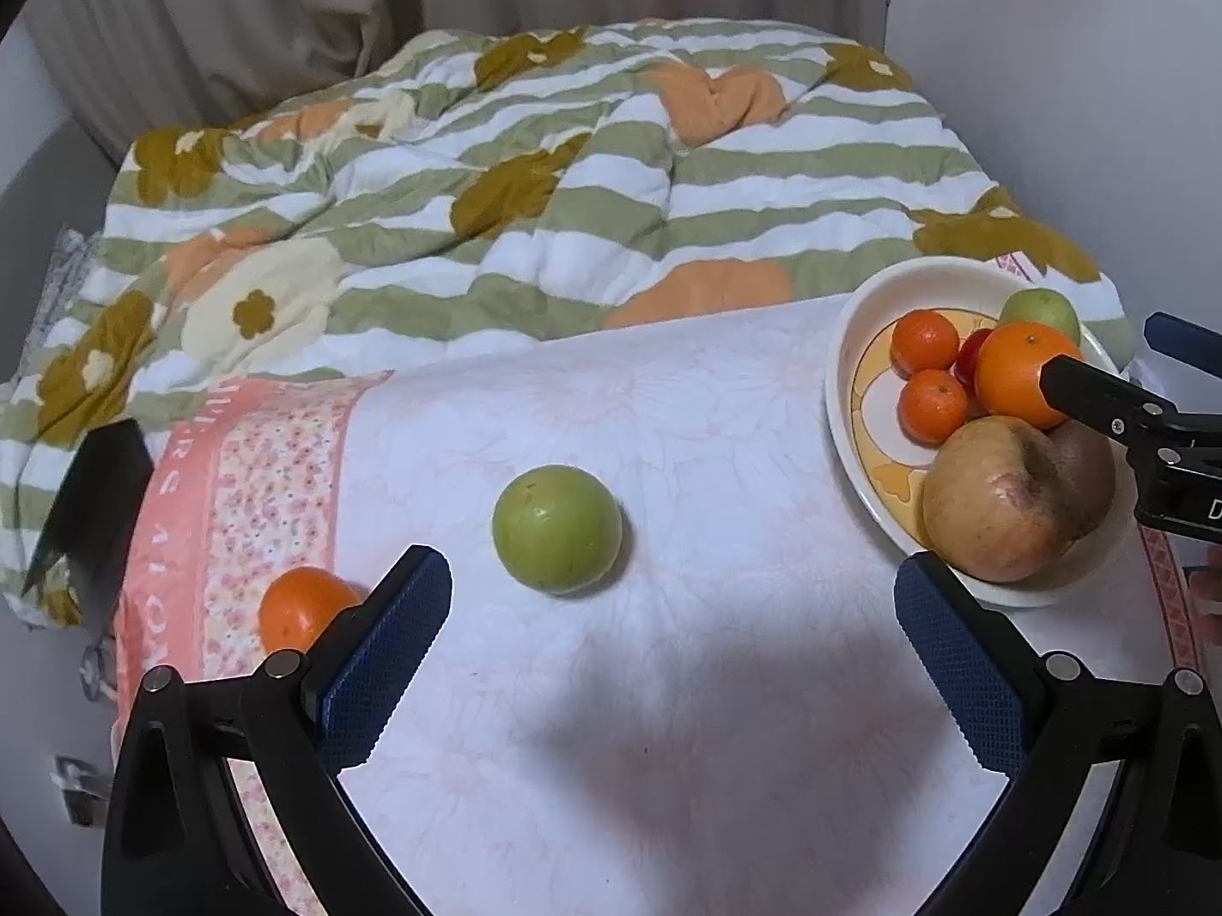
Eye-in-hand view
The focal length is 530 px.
For the green apple at pixel (557,525), the width is 52 millimeters.
Seen from the camera, the orange at pixel (934,405) lies at a depth of 229 millimeters.
